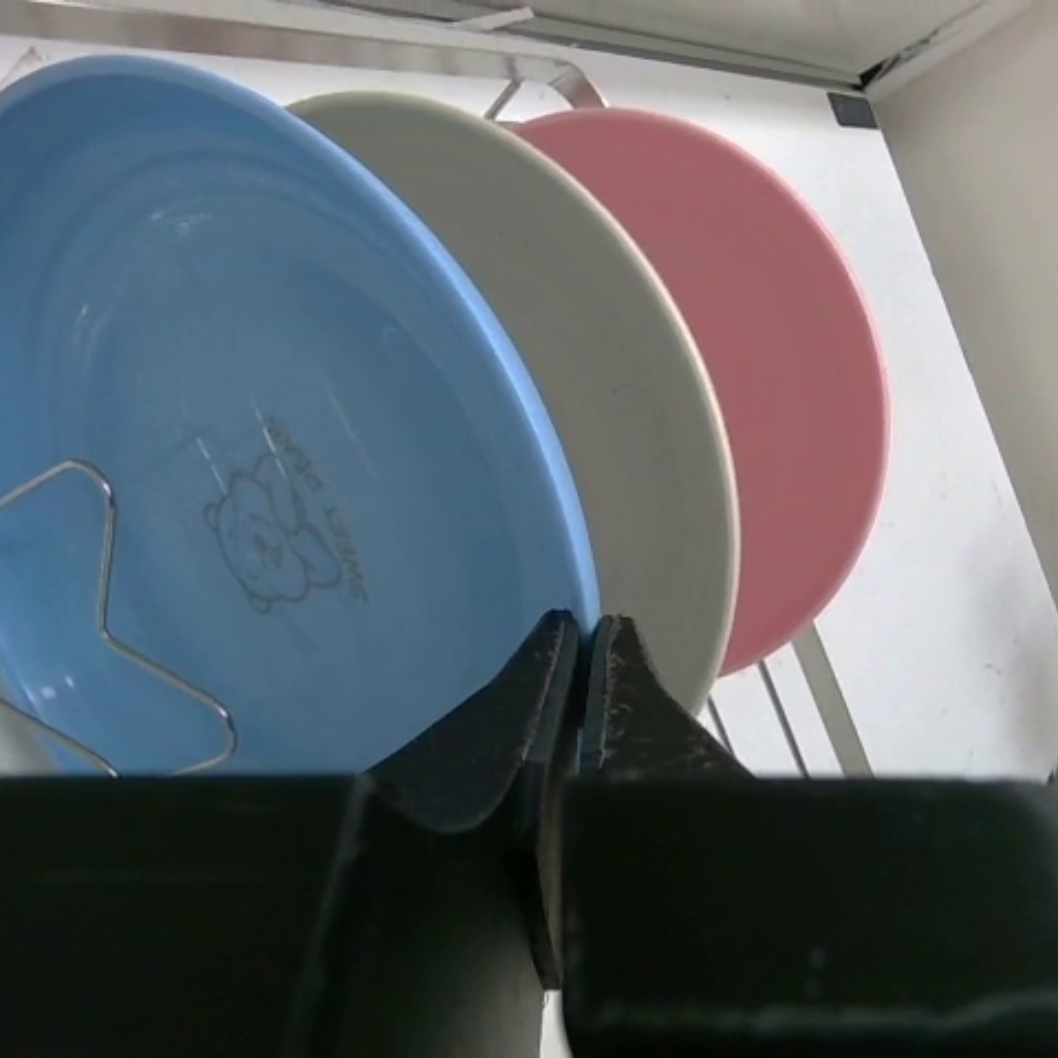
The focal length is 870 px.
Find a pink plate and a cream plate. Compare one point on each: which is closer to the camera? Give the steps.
Pink plate: at (761, 285), depth ~ 26.5 cm
Cream plate: at (589, 318), depth ~ 18.9 cm
Comparison: 18.9 < 26.5
Closer to the camera: cream plate
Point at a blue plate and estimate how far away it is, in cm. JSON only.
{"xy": [188, 303], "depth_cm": 17.6}
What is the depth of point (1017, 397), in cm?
101.4
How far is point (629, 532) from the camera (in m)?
0.199
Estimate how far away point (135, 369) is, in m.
0.188
